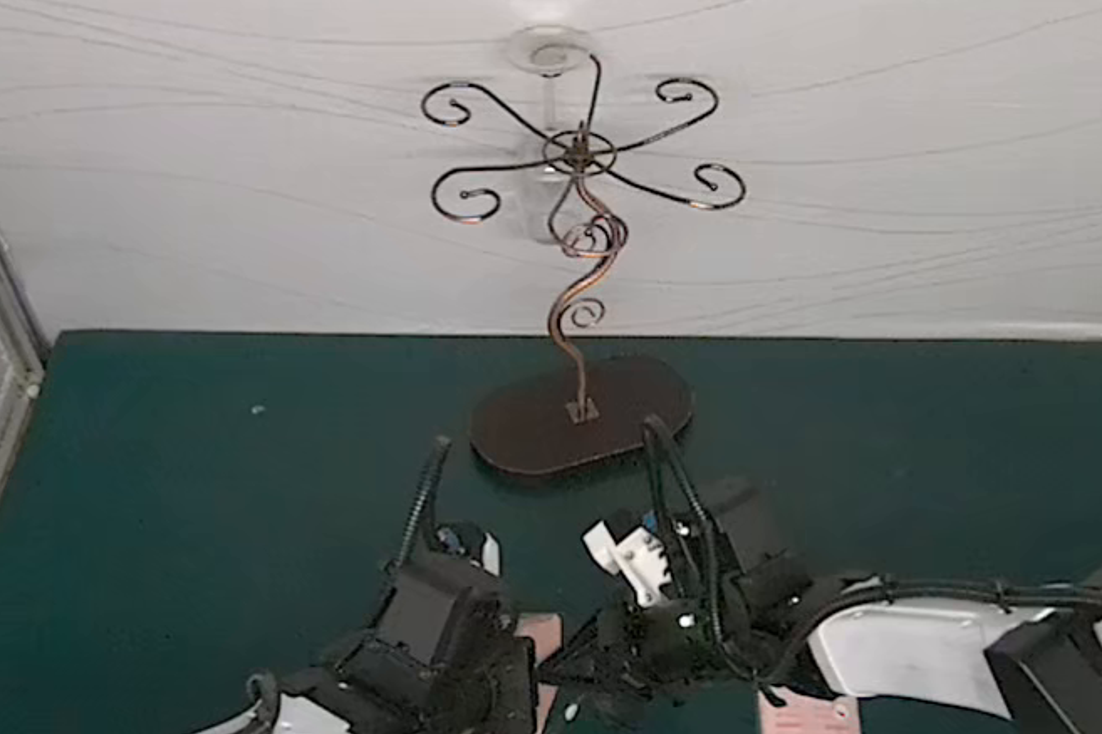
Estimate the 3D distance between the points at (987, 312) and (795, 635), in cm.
63.0
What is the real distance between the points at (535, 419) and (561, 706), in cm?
33.2
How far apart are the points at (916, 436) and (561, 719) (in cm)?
48.1
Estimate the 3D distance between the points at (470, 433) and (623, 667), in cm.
36.9
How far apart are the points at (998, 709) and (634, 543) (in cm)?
39.2
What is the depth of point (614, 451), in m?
1.131
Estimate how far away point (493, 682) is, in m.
0.823
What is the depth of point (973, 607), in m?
0.643
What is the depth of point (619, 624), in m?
0.866
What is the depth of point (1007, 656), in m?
0.569
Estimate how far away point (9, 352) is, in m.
1.237
